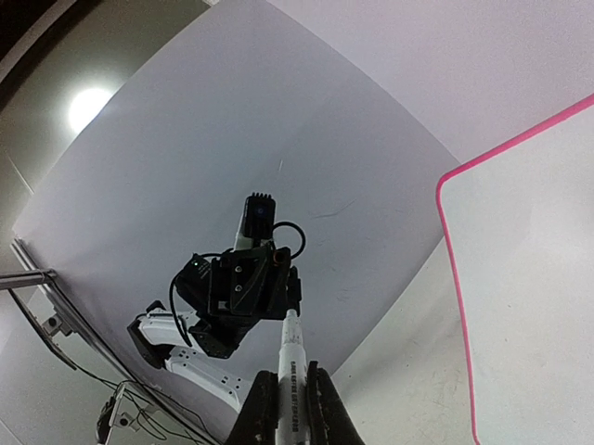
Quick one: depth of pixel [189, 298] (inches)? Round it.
15 inches
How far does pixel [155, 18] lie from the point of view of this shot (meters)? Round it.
1.16 meters
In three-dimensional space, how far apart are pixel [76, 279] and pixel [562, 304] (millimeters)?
969 millimeters
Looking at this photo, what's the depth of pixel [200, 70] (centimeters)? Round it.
81 centimeters
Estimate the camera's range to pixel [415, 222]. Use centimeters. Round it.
84 centimeters
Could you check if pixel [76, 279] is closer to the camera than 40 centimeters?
No
